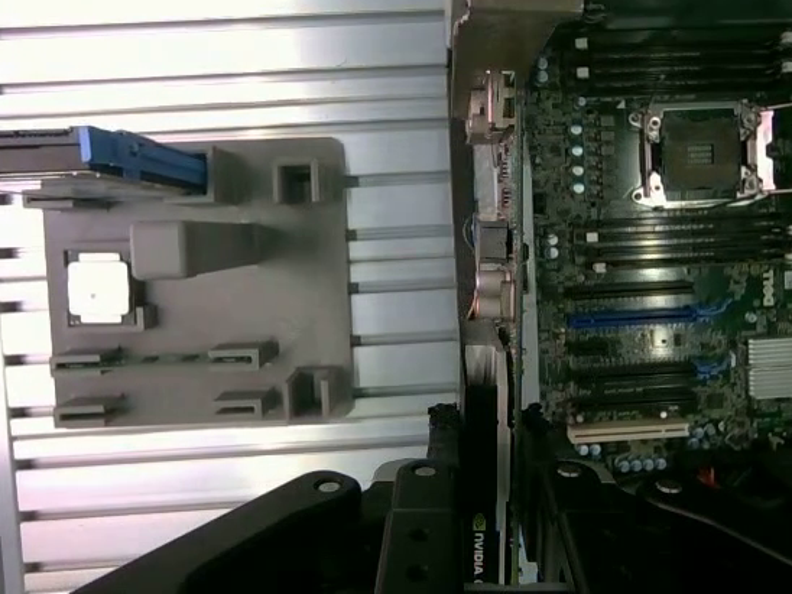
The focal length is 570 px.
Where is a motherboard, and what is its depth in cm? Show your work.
Pixel: (708, 166)
Edge pixels: (704, 449), (707, 33)
Size in the image = √((707 - 704)² + (449 - 33)²) = 416 px
Real size ≈ 30.2 cm
Distance from the camera = focal length × real size / size in the image = 570 × 30.2 / 416 = 41.4 cm
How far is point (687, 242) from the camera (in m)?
0.414
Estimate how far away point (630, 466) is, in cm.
41.4
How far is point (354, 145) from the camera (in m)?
0.424
